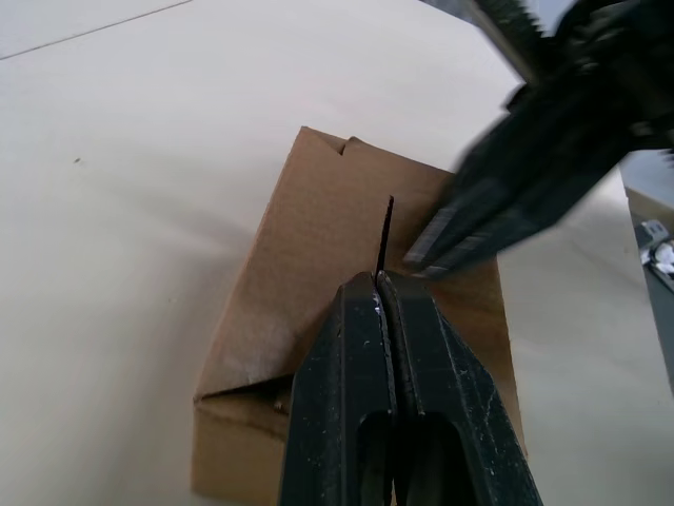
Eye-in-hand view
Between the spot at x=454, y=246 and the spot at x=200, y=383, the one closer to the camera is the spot at x=200, y=383.
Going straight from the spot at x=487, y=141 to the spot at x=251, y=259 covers 6.9 cm.
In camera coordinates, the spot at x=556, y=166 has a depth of 11.0 cm.
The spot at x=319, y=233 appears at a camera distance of 10.9 cm.
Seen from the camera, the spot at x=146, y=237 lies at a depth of 16.4 cm.
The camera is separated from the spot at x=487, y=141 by 10.9 cm.
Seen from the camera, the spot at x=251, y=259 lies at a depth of 9.8 cm.
